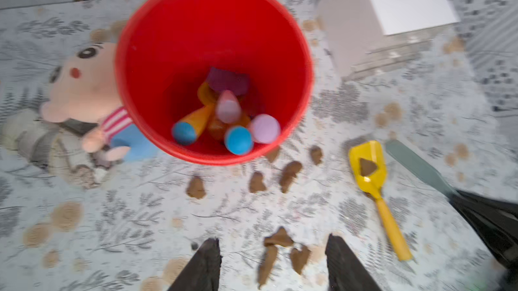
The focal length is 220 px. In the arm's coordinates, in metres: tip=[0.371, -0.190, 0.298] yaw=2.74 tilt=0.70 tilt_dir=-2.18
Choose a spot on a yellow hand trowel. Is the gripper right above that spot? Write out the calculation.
Yellow hand trowel: at (364, 154)
Going straight down, the gripper lands at: (240, 191)
Error right in the picture ≈ 0.241 m
Error up in the picture ≈ 0.063 m
Picture right, in the arm's axes = (cos(yaw), sin(yaw)) = (cos(2.74), sin(2.74)) = (-0.920, 0.391)
Picture up, in the arm's axes = (-sin(yaw), cos(yaw)) = (-0.391, -0.920)
Move = error right · picture right + error up · picture up = 0.241 · (-0.920, 0.391) + 0.063 · (-0.391, -0.920) = (-0.246, 0.036) m
Goal = tip + move = (0.371, -0.190) + (-0.246, 0.036) = (0.125, -0.154) m
Length of the move = √((-0.246)² + 0.036²) = 0.249 m
Lined up (within 0.02 m)? 0.249 ≥ 0.02, so no
